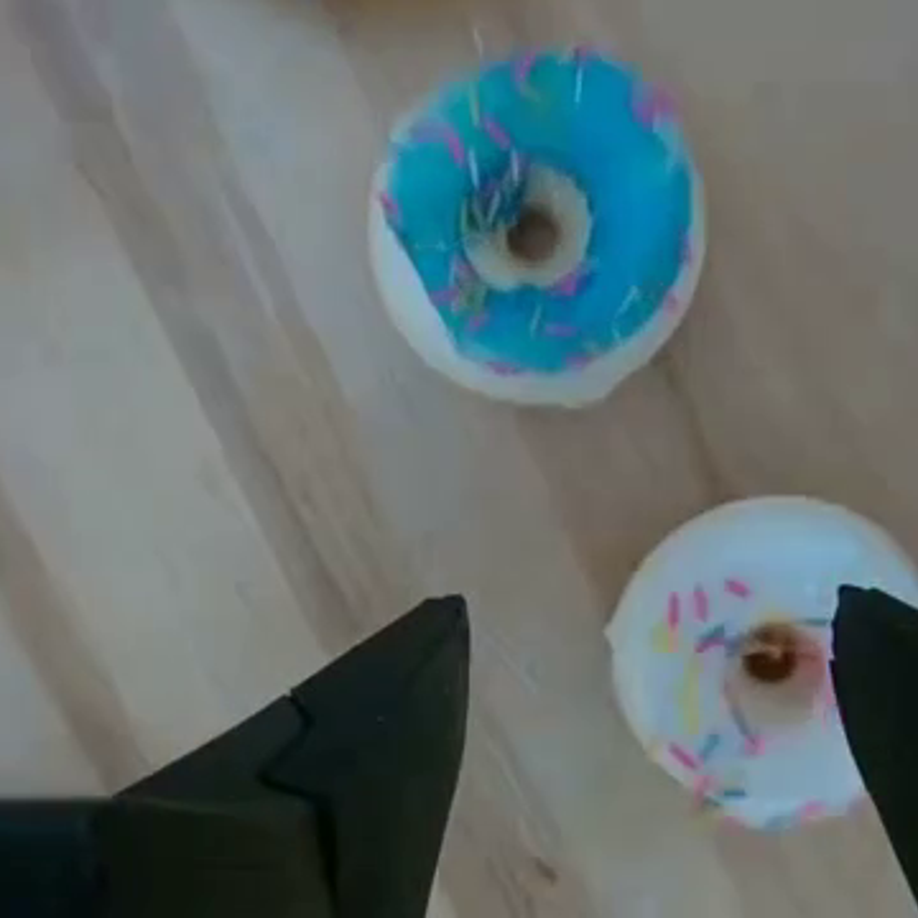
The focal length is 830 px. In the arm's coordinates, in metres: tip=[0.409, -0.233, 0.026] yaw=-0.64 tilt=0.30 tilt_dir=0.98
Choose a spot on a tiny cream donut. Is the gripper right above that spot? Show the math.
Tiny cream donut: at (728, 608)
Going straight down, the gripper lands at: (633, 578)
Gap right in the picture ≈ 0.014 m
Gap up in the picture ≈ -0.003 m
Picture right, in the arm's axes = (cos(yaw), sin(yaw)) = (cos(-0.64), sin(-0.64)) = (0.802, -0.597)
Picture up, in the arm's axes = (-sin(yaw), cos(yaw)) = (0.597, 0.802)
Move = gap right * picture right + gap up * picture up = 0.014 * (0.802, -0.597) + (-0.003) * (0.597, 0.802) = (0.009, -0.011) m
New position = tip + move = (0.409, -0.233) + (0.009, -0.011) = (0.418, -0.244) m
Length of the move = sqrt(0.009^2 + (-0.011)^2) = 0.014 m
Lined up (within 0.02 m)? 0.014 < 0.02, so yes
